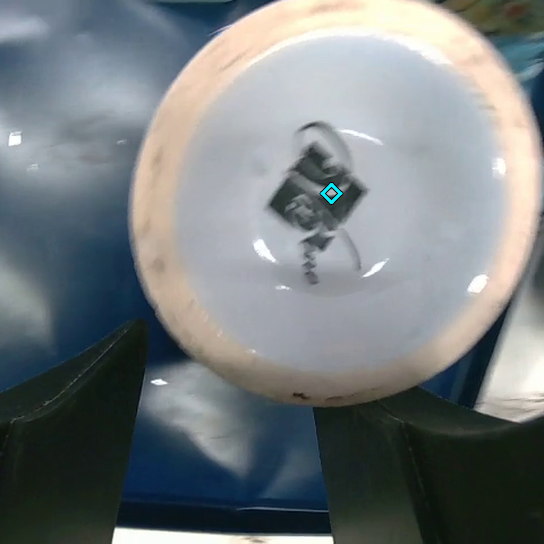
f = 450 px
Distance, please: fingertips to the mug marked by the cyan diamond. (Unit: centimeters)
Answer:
8.4 cm
